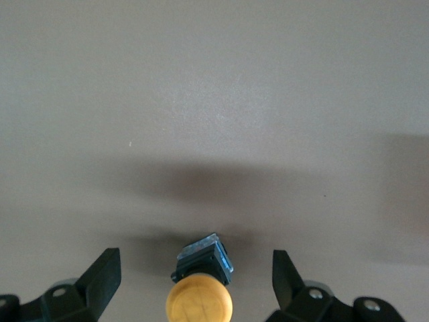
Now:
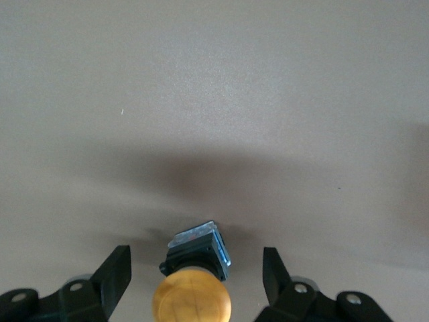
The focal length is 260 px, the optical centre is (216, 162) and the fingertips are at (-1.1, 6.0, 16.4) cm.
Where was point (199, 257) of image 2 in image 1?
[204, 265]
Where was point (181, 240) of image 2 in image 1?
[188, 252]
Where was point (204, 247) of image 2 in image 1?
[208, 256]
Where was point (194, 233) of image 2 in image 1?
[199, 245]
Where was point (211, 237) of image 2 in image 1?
[214, 248]
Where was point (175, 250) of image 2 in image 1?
[183, 261]
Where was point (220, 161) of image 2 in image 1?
[218, 176]
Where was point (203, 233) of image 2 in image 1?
[207, 245]
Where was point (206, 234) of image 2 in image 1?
[209, 245]
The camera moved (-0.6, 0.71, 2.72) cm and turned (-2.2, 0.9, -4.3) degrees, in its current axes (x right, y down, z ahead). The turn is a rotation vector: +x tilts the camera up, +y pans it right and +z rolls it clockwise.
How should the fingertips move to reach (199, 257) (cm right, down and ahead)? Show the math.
Same point in image 1: (204, 265)
Lens distortion: small
Without the rotation = (204, 265) rotated by (2.2, -0.9, 4.3) degrees = (193, 252)
Disparity in x = 193 - 199 = -6 px, too small to triangulate
Estimated depth ~ 15.3 cm
Right of the camera = (x - centre x) * depth / focal length = (199 - 216) * 15.3 / 260 = -1.0 cm
Down from the camera = (y - centre y) * depth / focal length = (257 - 162) * 15.3 / 260 = 5.6 cm
From the fingertips = (right, down, depth) - fingertips = (-1.0, 5.6, 15.3) - (-1.1, 6.0, 16.4) = (0.1, -0.4, -1.1) cm
Between the fingers? yes
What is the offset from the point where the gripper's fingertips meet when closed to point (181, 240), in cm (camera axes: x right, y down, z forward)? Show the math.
Same point in image 1: (188, 252)
Lens distortion: small
Without the rotation = (188, 252) rotated by (2.2, -0.9, 4.3) degrees = (178, 239)
Disparity in x = 178 - 181 = -3 px, too small to triangulate
Estimated depth ~ 17.7 cm
Right of the camera = (x - centre x) * depth / focal length = (181 - 216) * 17.7 / 260 = -2.4 cm
Down from the camera = (y - centre y) * depth / focal length = (240 - 162) * 17.7 / 260 = 5.3 cm
From the fingertips = (right, down, depth) - fingertips = (-2.4, 5.3, 17.7) - (-1.1, 6.0, 16.4) = (-1.3, -0.7, 1.3) cm
Between the fingers? maybe
